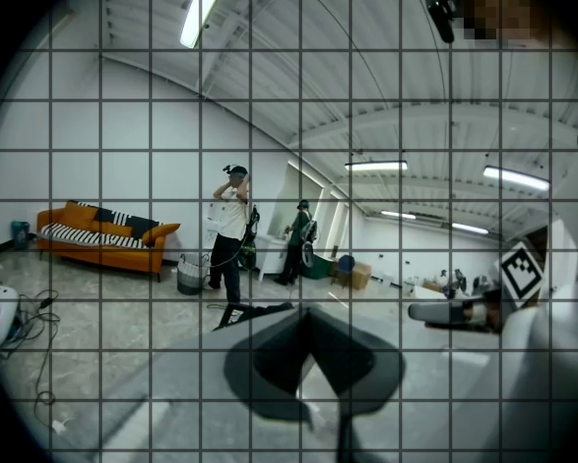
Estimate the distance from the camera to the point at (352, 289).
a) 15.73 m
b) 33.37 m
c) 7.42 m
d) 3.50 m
d
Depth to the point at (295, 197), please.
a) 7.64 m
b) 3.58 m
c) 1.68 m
b
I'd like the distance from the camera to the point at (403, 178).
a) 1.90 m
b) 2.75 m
b
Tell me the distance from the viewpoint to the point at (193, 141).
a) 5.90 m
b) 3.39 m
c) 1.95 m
c
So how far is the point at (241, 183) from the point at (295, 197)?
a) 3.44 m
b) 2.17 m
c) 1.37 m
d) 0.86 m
b
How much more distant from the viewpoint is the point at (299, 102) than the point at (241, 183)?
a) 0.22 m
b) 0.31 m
b
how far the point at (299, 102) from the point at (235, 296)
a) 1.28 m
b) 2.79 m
b
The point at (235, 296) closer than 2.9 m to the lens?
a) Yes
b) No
a
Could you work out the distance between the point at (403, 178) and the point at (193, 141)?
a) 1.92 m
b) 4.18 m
b
